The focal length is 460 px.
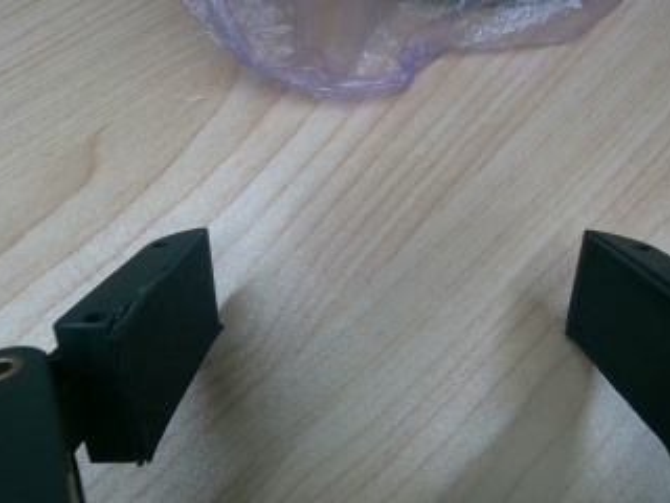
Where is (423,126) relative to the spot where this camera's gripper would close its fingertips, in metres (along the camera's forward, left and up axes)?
(0.012, -0.010, 0.042)

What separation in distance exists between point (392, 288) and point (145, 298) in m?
0.055

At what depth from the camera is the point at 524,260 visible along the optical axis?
0.107 m

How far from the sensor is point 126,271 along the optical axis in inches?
2.98

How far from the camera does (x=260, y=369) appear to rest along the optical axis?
0.324ft

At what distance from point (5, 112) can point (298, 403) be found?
0.119m

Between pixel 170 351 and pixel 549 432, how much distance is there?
0.075 meters

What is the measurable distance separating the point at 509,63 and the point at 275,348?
10.8 centimetres

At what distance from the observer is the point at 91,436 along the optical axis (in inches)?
2.65

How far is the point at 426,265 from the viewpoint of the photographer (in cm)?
10.7

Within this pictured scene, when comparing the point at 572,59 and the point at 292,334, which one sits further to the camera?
the point at 572,59

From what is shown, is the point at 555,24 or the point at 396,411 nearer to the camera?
the point at 396,411

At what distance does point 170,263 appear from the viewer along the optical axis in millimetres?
78

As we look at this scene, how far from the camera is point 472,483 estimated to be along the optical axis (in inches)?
3.43

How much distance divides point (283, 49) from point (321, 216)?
6.1cm

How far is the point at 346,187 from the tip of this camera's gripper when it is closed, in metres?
0.027

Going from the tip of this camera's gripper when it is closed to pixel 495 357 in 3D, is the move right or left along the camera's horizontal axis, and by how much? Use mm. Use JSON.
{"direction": "right", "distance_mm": 20}

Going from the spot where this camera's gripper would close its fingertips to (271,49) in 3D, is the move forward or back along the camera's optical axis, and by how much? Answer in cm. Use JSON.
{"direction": "forward", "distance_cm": 2.8}

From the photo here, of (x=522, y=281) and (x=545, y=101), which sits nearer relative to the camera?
(x=522, y=281)

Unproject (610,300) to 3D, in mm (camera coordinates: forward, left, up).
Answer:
(76, -48, -8)

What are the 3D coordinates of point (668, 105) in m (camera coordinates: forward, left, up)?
(0.126, -0.096, 0.042)

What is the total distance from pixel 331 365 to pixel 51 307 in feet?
0.218

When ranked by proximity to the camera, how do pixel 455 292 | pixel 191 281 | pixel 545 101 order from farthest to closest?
1. pixel 545 101
2. pixel 455 292
3. pixel 191 281

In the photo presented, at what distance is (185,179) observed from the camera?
0.397ft

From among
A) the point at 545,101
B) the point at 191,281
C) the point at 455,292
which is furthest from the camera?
the point at 545,101

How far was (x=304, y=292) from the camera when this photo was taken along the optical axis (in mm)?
106

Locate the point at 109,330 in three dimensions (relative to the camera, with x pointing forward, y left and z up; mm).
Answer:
(62, 30, -10)
